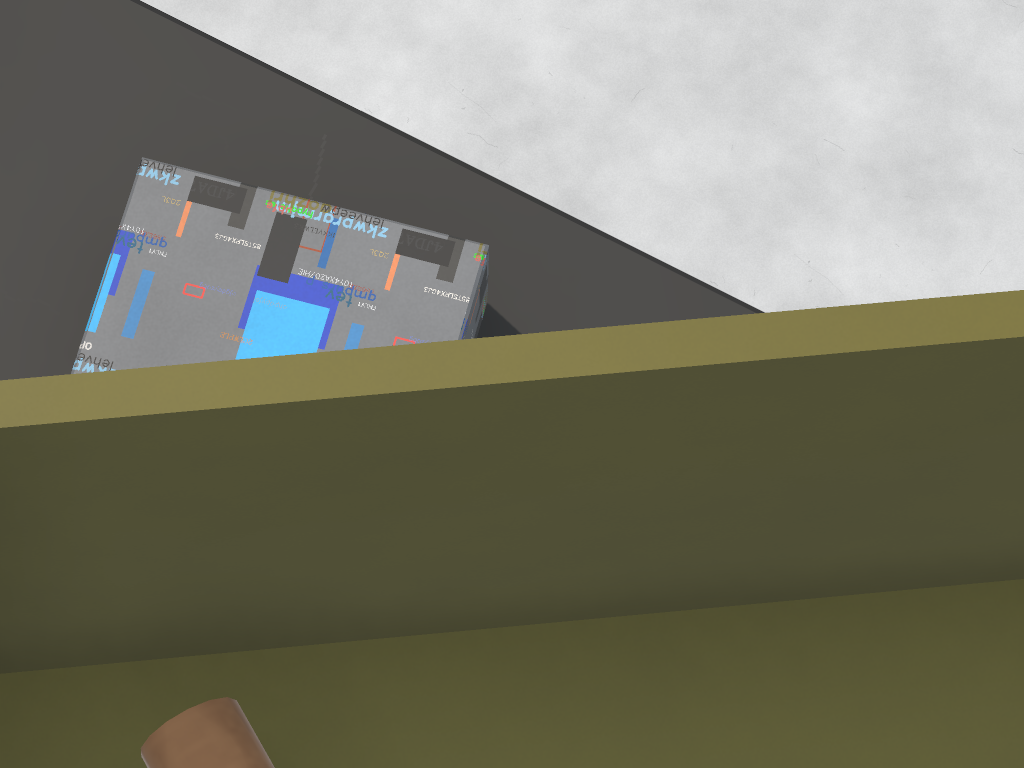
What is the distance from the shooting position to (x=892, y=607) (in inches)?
34.72

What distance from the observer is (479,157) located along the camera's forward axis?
1.826 metres

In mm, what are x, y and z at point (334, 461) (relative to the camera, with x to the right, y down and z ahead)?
(-36, 16, 755)

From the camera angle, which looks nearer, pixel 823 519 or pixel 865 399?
pixel 865 399

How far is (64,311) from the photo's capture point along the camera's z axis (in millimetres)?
907

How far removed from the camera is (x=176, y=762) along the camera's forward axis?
2.723 ft

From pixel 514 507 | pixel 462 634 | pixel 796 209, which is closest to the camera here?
pixel 514 507

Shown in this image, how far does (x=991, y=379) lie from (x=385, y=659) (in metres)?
0.191

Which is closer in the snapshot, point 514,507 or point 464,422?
point 464,422

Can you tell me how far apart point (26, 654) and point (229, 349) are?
8.5cm

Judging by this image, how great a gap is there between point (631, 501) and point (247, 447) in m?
0.098

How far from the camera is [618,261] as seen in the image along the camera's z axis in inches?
36.01

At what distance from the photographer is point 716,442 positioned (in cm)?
76.8

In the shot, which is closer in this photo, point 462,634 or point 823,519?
point 823,519

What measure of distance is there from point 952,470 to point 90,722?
21.4 centimetres

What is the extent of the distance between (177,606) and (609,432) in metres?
0.132

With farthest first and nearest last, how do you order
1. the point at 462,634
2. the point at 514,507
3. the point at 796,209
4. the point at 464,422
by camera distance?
the point at 796,209 → the point at 462,634 → the point at 514,507 → the point at 464,422

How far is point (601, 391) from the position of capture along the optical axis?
732mm

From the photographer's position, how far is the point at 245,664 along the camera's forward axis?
0.874 m

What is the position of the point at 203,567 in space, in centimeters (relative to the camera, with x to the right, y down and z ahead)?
(-6.7, 4.0, 81.2)

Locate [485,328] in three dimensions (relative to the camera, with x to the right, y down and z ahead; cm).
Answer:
(-0.6, -1.4, 90.8)

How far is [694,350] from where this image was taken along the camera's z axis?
72.5 centimetres

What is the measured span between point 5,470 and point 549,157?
1101 mm
